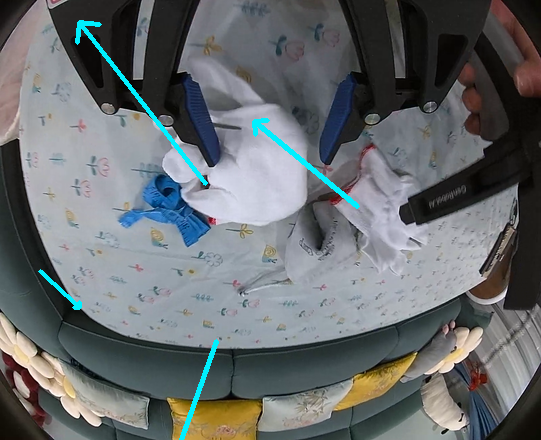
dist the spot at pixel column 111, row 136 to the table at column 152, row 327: 0.24m
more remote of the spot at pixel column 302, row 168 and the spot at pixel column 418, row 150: the spot at pixel column 418, row 150
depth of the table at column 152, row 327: 0.22m
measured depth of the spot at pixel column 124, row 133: 0.11m
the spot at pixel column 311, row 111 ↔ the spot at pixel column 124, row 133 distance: 0.13m
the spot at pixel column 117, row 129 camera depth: 0.11m
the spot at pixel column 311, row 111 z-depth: 0.13m
